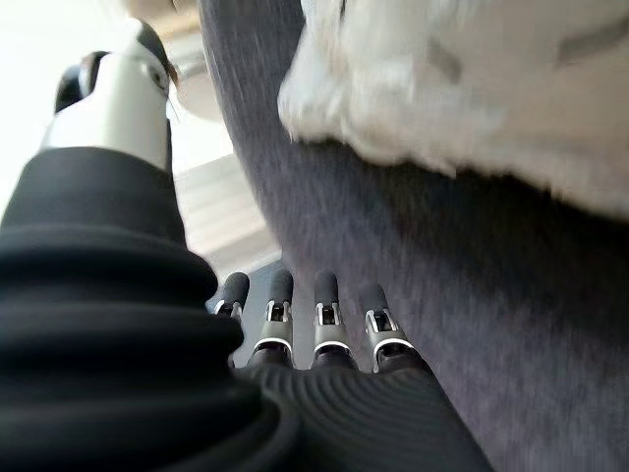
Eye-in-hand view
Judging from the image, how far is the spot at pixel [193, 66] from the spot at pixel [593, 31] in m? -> 1.453 m
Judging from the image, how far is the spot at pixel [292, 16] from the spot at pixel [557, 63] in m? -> 0.229 m
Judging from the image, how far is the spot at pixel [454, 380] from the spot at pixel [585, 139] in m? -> 0.197 m
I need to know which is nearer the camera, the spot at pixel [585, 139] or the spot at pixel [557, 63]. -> The spot at pixel [557, 63]
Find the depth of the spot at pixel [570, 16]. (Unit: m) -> 0.122 m
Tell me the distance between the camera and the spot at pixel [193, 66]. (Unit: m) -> 1.340 m
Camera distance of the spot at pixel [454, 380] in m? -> 0.255 m
